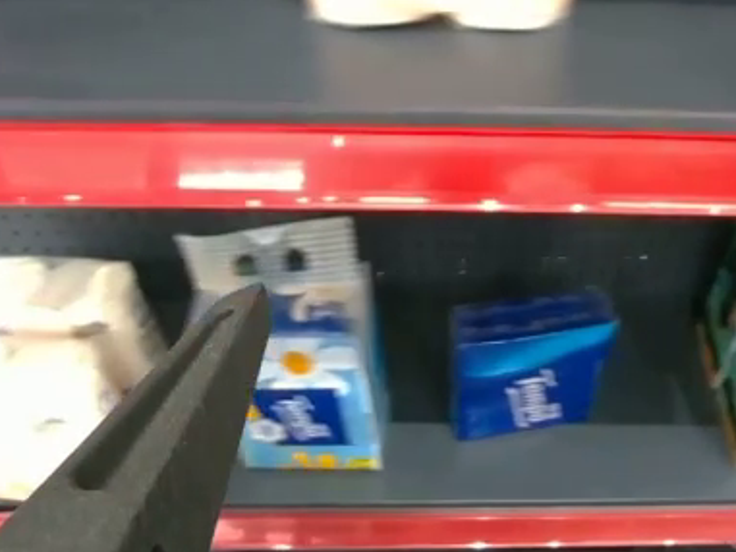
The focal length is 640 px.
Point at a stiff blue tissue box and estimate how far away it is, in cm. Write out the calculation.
Pixel: (532, 344)
Endpoints: (453, 374), (605, 356)
Size in the image = sqrt((605 - 453)^2 + (374 - 356)^2) = 153 px
Physical size ≈ 14.6 cm
Depth = focal length * physical size / size in the image = 640 * 14.6 / 153 = 61.1 cm
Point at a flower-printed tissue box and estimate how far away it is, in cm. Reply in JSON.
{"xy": [317, 414], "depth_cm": 56.9}
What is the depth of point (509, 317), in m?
0.58
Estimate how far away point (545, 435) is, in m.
0.67
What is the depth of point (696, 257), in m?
0.75
